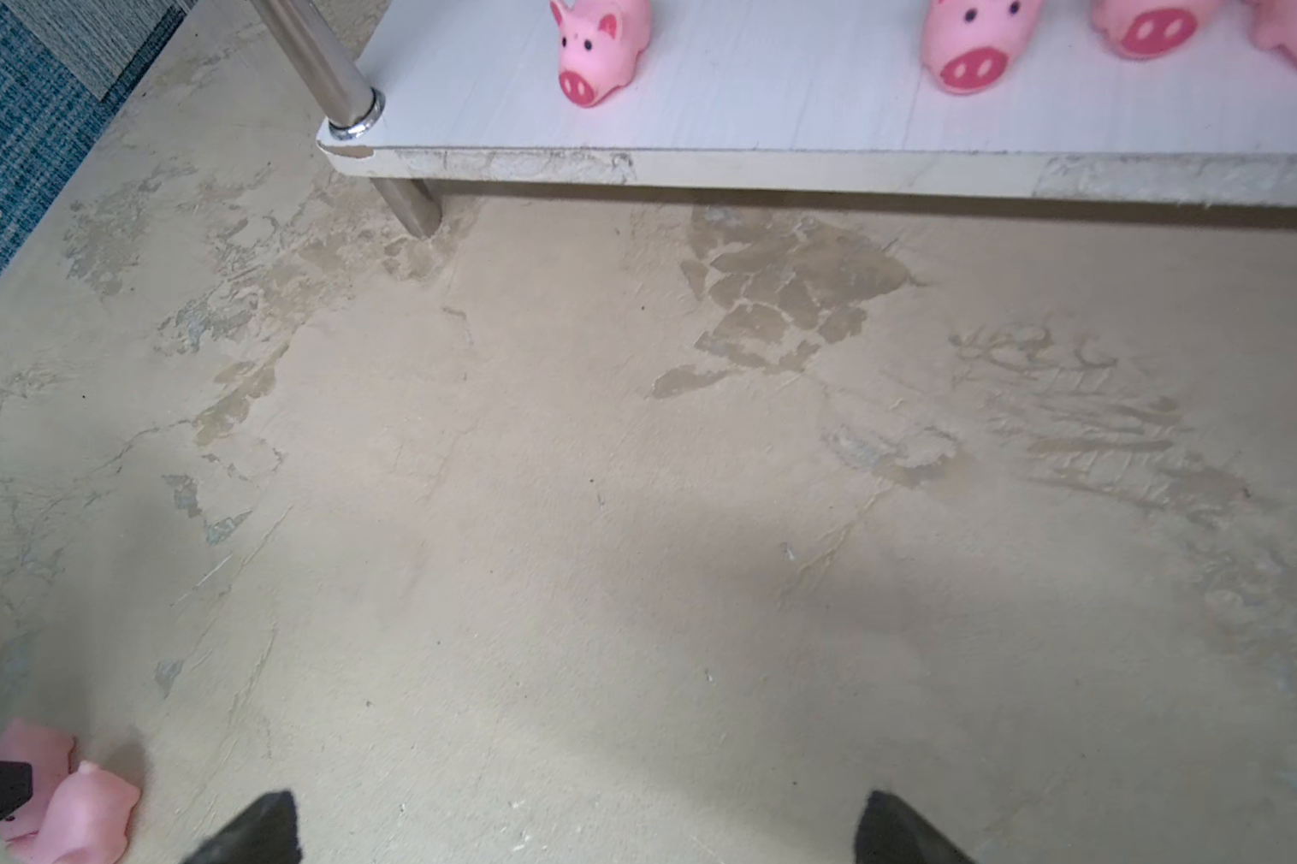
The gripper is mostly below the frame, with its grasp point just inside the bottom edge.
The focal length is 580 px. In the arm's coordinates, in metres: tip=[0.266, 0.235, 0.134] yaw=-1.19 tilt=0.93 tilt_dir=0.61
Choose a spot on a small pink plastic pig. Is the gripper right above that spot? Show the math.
Small pink plastic pig: at (591, 83)
Going straight down, the gripper lands at: (674, 812)
Error right in the image ≈ -0.003 m
Error up in the image ≈ 0.243 m
Image right, in the arm's axes = (cos(yaw), sin(yaw)) = (cos(-1.19), sin(-1.19)) = (0.372, -0.928)
Image up, in the arm's axes = (-sin(yaw), cos(yaw)) = (0.928, 0.372)
Move = error right × image right + error up × image up = -0.003 × (0.372, -0.928) + 0.243 × (0.928, 0.372) = (0.224, 0.093) m
Target = tip + move = (0.266, 0.235) + (0.224, 0.093) = (0.490, 0.328) m
Distance to move = √(0.224² + 0.093²) = 0.243 m
Lined up (within 0.02 m)? 0.243 ≥ 0.02, so no
